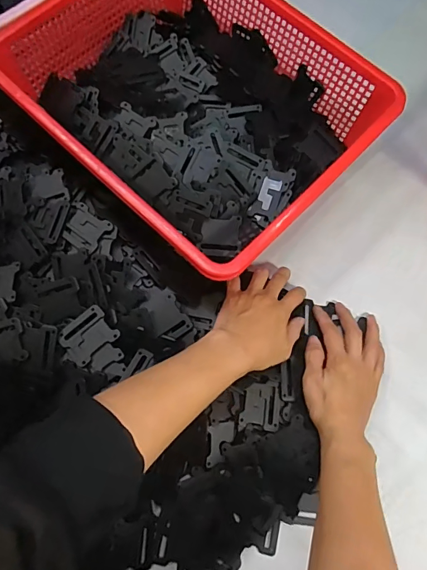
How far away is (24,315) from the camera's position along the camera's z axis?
1.423 feet

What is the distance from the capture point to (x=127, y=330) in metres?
0.421

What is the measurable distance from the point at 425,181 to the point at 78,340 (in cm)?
48.6

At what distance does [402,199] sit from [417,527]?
1.246ft

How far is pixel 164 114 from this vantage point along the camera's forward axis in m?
0.496

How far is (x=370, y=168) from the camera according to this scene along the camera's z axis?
564 millimetres

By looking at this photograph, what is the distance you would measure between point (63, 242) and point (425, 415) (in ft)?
1.444

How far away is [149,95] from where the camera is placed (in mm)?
512

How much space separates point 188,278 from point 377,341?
226mm

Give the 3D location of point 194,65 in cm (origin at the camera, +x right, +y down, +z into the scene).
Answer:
(-2.4, -28.4, 54.0)

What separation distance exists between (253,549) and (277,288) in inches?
10.65

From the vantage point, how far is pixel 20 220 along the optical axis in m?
0.462

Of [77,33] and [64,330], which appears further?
[77,33]

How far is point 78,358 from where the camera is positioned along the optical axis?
412 mm

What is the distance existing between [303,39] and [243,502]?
0.522m

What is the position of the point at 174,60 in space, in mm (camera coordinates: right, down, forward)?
(-50, -292, 542)

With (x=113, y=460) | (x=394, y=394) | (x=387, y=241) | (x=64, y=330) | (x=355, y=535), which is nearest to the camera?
(x=113, y=460)

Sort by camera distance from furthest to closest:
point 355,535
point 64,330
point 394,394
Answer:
point 394,394
point 64,330
point 355,535

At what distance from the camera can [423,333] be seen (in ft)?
1.588

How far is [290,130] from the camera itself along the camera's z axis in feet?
1.656

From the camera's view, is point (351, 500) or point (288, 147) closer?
point (351, 500)

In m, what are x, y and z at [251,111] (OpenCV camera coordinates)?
(0.048, -0.218, 0.524)
